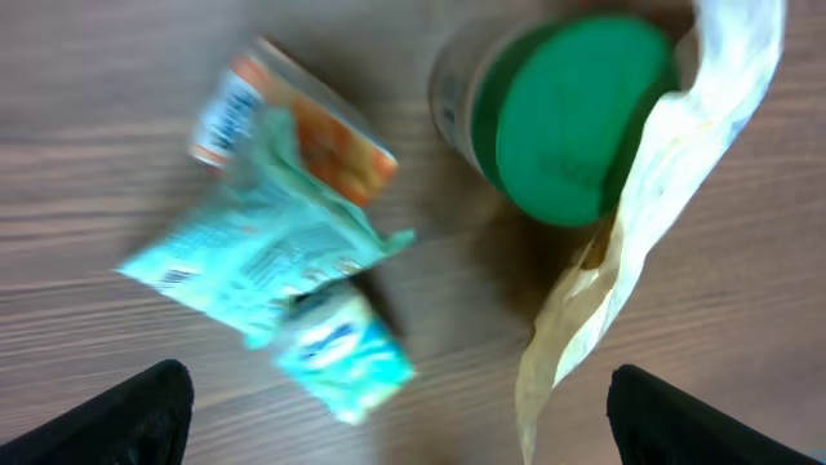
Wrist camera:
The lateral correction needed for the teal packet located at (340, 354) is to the left.
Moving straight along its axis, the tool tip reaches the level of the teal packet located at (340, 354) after 10.3 centimetres.
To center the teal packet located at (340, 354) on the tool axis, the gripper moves 3.7 centimetres left and 8.1 centimetres down.
